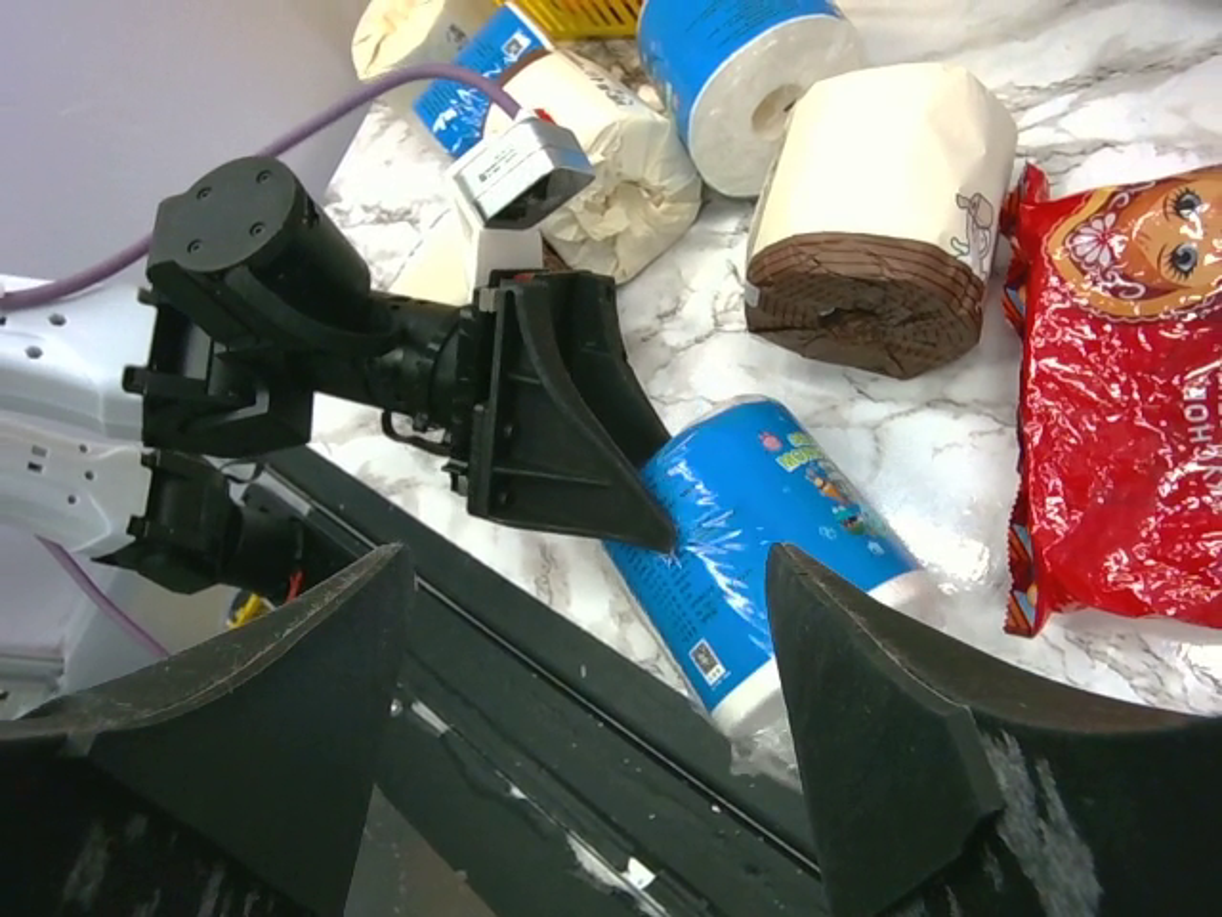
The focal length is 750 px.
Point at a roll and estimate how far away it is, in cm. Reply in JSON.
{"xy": [871, 243], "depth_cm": 31.3}
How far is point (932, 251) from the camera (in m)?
0.31
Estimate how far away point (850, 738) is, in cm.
9.7
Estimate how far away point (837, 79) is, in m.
0.35
